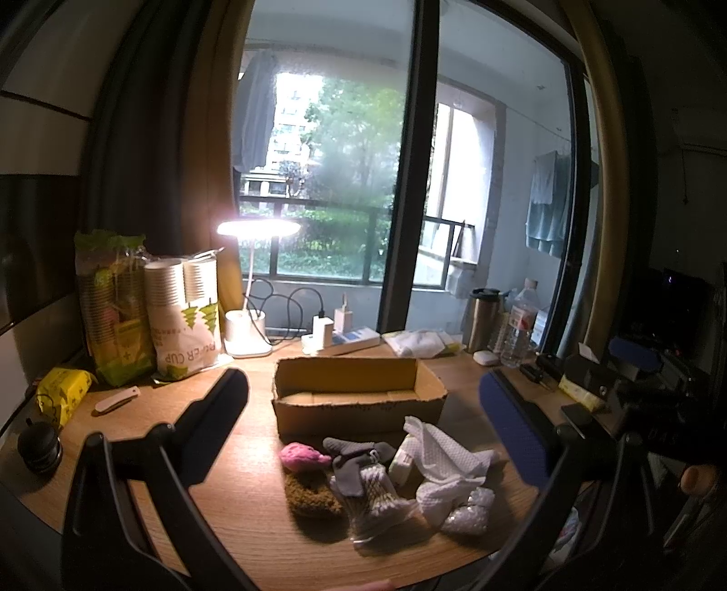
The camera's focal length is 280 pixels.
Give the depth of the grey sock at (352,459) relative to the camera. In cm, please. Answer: About 29.2 centimeters.
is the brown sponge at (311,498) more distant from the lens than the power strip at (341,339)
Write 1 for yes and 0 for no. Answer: 0
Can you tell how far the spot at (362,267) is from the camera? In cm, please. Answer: About 82.7 centimeters.
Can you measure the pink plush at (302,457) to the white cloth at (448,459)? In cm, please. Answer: About 17.6 centimeters.
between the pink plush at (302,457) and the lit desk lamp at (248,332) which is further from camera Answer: The lit desk lamp.
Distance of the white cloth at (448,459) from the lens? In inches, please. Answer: About 11.4 inches.
